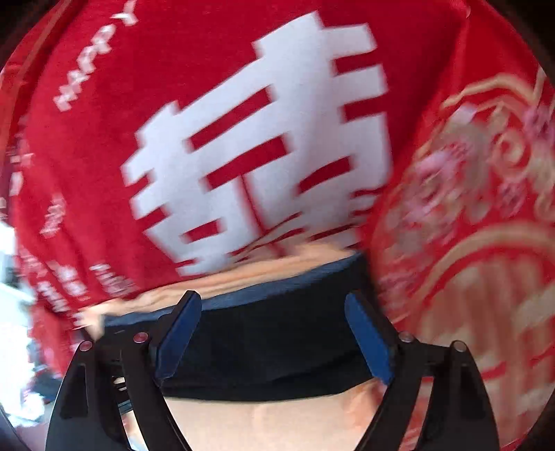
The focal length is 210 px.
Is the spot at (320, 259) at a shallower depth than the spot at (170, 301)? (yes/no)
Yes.
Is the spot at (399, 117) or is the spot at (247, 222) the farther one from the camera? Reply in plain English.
the spot at (247, 222)
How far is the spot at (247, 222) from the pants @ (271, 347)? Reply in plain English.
About 18.2 centimetres apart.
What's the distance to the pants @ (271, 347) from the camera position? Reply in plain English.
28.2 centimetres, roughly.
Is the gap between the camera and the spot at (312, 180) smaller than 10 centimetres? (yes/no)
No.
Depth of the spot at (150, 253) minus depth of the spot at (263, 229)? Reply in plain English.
5.4 centimetres more distance.
